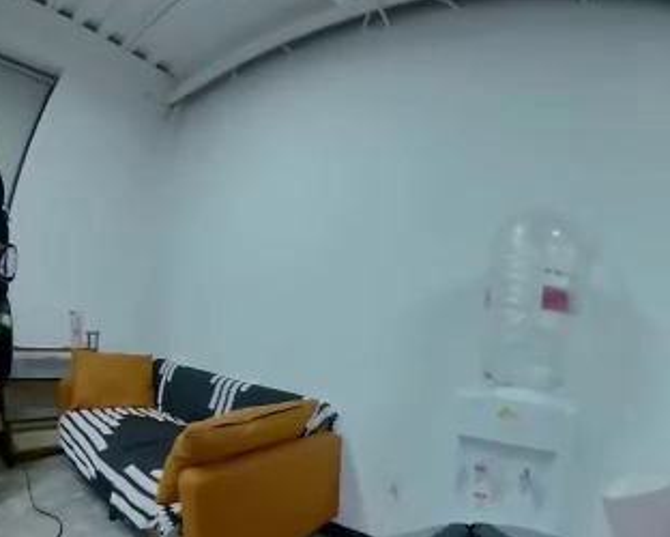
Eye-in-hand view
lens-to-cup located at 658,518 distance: 0.1 m
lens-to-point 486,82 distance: 1.3 m
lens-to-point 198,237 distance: 2.2 m
